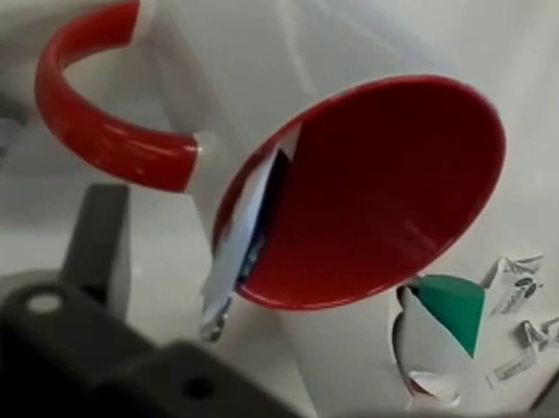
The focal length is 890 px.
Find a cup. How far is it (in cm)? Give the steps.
Pixel: (283, 57)
Endpoints: (195, 202), (376, 5)
Apparent span = sqrt((376 - 195)^2 + (202 - 5)^2) = 268 px
True span ≈ 7.7 cm
Distance = focal length * true span / apparent span = 890 * 7.7 / 268 = 25.6 cm
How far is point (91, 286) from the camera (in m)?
0.12
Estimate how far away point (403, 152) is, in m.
0.28
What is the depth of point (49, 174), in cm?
35.1
